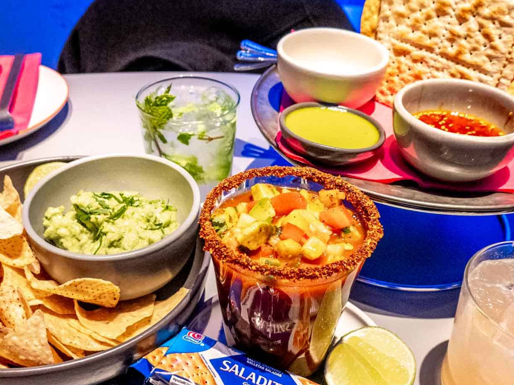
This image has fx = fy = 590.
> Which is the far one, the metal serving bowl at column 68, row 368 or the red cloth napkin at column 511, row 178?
red cloth napkin
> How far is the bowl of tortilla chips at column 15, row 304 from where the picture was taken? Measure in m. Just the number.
0.350
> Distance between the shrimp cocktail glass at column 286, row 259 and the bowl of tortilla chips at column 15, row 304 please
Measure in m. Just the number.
0.163
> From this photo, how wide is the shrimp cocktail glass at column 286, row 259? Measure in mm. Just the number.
88
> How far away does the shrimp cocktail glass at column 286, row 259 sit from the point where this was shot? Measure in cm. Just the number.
31.7
